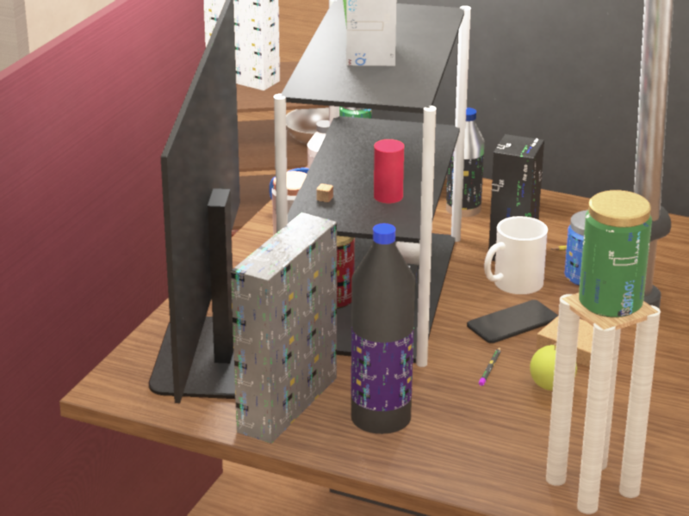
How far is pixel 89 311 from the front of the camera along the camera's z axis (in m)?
2.988

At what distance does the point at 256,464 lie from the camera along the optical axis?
2.318 metres

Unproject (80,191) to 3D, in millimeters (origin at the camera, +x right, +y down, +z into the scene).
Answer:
(-464, -117, 2873)

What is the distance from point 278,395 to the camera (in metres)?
2.308

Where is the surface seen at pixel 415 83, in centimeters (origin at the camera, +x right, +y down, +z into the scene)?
(10.3, -25.4, 237.9)

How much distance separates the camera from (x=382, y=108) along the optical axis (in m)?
2.316

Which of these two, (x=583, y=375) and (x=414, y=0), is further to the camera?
(x=414, y=0)

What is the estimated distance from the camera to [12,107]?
8.601 ft

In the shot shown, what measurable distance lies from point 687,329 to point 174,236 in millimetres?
923

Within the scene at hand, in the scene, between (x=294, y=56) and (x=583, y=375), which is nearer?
(x=583, y=375)

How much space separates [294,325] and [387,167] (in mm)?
320

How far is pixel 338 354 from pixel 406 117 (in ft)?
2.444

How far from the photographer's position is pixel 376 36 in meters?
2.415

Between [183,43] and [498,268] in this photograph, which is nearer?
[498,268]

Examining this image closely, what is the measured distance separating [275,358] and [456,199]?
26.04 inches

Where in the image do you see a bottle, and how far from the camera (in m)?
(469, 169), 2.890 m

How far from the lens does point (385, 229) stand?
2234 mm

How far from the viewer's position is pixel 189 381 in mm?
2448
